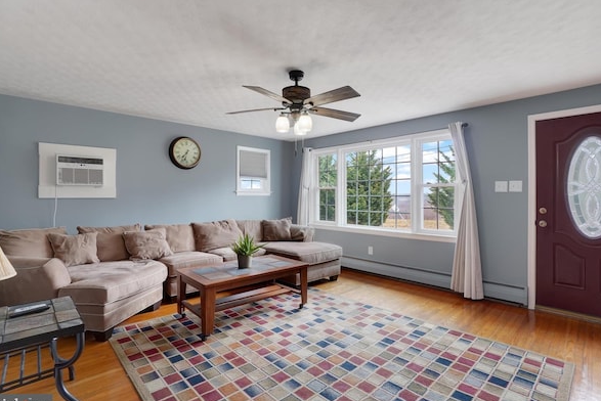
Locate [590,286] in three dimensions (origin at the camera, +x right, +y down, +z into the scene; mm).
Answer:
(2904, 866, 2996)

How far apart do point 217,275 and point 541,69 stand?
11.3ft

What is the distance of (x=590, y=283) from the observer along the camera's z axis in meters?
3.00

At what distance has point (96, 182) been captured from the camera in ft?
13.1

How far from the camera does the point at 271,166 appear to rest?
594 centimetres

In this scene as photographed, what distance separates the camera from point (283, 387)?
2009 millimetres

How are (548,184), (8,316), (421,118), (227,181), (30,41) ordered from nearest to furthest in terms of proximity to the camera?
(8,316)
(30,41)
(548,184)
(421,118)
(227,181)

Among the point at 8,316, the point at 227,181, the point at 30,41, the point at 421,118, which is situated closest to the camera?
the point at 8,316

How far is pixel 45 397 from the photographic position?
1.93m

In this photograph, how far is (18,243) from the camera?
310cm

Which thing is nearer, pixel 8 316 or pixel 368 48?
pixel 8 316

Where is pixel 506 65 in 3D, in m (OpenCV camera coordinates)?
(1.76, -1.15, 2.57)

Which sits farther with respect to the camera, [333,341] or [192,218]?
[192,218]

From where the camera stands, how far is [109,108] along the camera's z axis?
3.98m

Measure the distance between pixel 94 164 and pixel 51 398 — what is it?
2.86 m

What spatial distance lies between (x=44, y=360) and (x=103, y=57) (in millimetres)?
2388

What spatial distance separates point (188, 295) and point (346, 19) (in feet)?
11.2

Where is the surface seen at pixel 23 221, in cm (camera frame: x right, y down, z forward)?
(-316, 24, 359)

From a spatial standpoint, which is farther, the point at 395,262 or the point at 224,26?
the point at 395,262

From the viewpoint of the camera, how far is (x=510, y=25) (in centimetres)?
196

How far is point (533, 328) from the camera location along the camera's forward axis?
9.35 ft

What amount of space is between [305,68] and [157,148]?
112 inches

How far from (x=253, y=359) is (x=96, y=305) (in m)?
1.42
